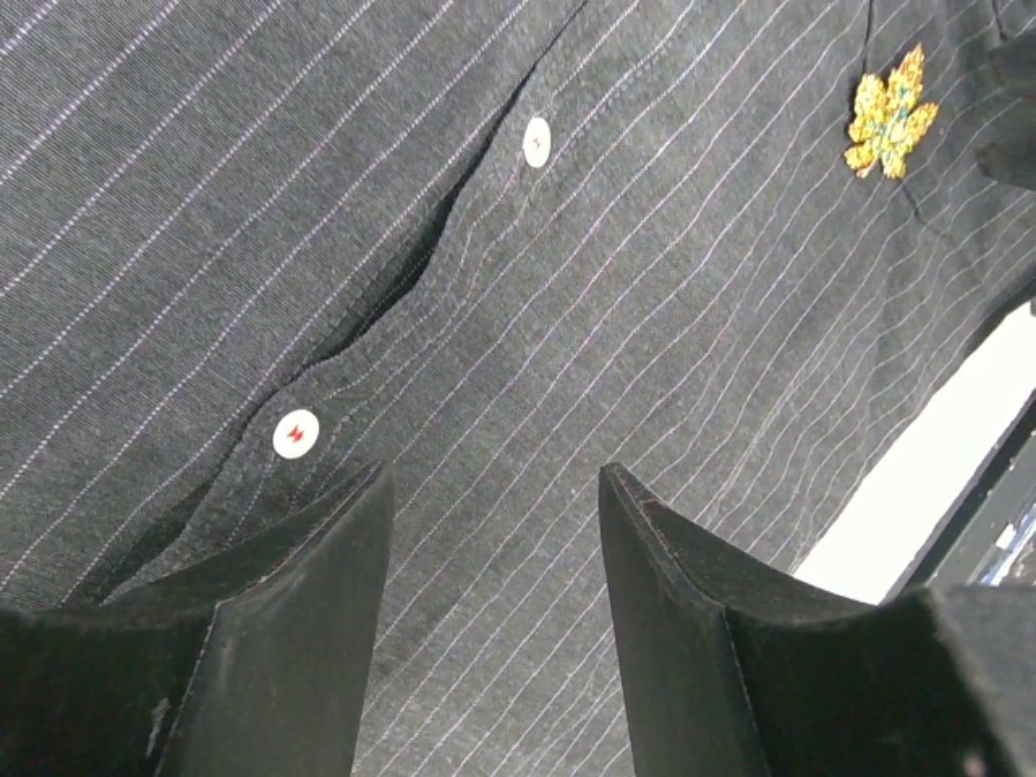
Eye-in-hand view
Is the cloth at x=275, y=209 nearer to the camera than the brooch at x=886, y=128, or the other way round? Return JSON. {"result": "cloth"}
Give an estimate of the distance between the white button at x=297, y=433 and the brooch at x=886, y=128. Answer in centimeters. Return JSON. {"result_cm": 22.4}
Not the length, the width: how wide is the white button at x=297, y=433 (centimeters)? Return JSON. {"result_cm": 1.1}
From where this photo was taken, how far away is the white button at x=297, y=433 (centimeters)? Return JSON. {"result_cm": 14.4}
